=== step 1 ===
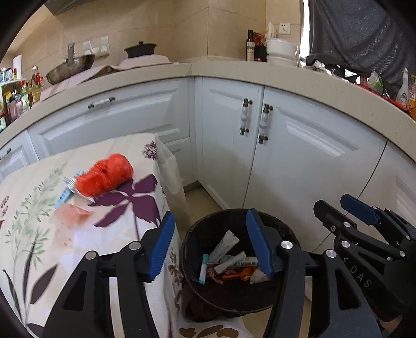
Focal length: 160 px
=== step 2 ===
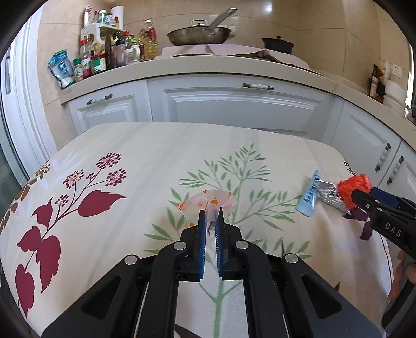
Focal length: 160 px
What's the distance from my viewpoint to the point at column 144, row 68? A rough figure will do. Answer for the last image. Around 16 in.
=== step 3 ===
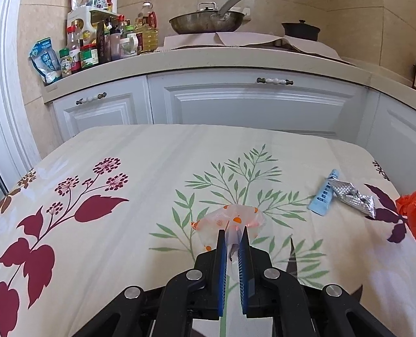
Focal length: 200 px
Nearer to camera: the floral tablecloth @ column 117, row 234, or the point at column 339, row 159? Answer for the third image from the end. The floral tablecloth @ column 117, row 234, I think.
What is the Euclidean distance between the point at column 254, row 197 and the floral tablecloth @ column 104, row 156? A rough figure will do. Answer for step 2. Approximately 12 in.
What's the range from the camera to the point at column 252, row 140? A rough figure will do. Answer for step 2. I'd say 13 in.
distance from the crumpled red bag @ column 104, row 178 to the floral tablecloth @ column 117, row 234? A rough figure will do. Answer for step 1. Roughly 3 in in a straight line.
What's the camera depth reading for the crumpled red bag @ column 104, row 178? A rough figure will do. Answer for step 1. Roughly 7 in from the viewpoint.
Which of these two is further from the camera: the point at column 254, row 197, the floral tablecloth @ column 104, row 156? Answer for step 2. The floral tablecloth @ column 104, row 156 is further.
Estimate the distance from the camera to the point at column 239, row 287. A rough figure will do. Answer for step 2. Its depth is about 5 in.
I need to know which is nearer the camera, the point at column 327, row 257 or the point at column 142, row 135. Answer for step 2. That's the point at column 327, row 257.
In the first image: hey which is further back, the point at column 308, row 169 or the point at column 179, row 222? The farther one is the point at column 179, row 222.
